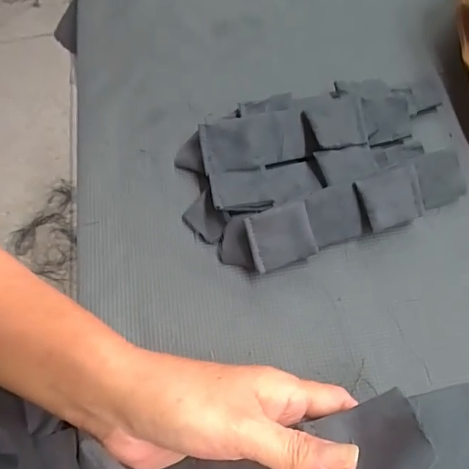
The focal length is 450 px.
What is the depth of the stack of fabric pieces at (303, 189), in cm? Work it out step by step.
Endpoints: (202, 240), (455, 151)
Real size ≈ 23.8 cm
Apparent size = sqrt((455 - 202)^2 + (240 - 151)^2) = 268 px
Depth = focal length * real size / apparent size = 450 * 23.8 / 268 = 40.0 cm
